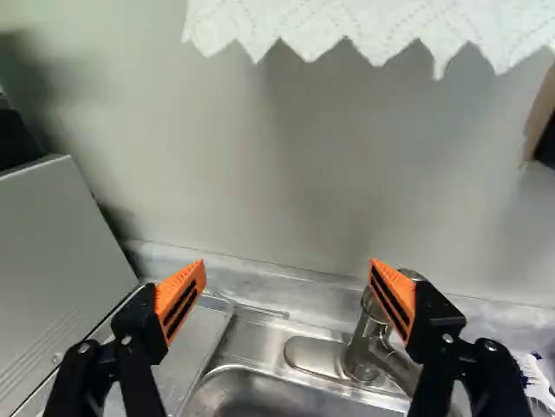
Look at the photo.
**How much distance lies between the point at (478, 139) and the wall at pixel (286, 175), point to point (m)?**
Approx. 0.240 metres

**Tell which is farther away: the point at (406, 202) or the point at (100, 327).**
The point at (100, 327)

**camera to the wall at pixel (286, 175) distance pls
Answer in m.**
Approx. 0.319 metres

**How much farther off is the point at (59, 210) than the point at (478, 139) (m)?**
Approx. 0.063 metres

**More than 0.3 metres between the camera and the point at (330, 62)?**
No

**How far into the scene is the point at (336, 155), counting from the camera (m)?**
Approx. 0.287 metres

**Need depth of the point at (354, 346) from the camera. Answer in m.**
Approx. 0.316 metres

